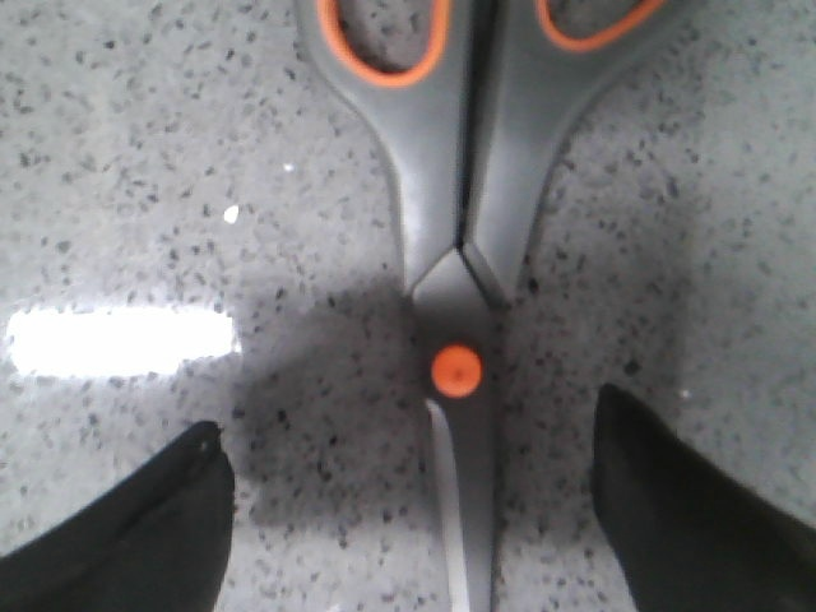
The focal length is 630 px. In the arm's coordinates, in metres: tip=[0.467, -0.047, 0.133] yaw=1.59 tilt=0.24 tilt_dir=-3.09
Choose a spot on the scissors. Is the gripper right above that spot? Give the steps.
Scissors: pixel (468, 128)
Going straight down, the gripper lands at: (420, 433)
Gap right in the picture: about 0.011 m
Gap up in the picture: about 0.062 m
Picture right, in the arm's axes = (cos(yaw), sin(yaw)) = (cos(1.59), sin(1.59)) = (-0.019, 1.000)
Picture up, in the arm's axes = (-sin(yaw), cos(yaw)) = (-1.000, -0.019)
Move = gap right * picture right + gap up * picture up = 0.011 * (-0.019, 1.000) + 0.062 * (-1.000, -0.019) = (-0.062, 0.010) m
Goal = tip + move = (0.467, -0.047) + (-0.062, 0.010) = (0.405, -0.037) m
Distance to move = sqrt((-0.062)^2 + 0.010^2) = 0.063 m
Lined up (within 0.02 m)? 0.063 >= 0.02, so no
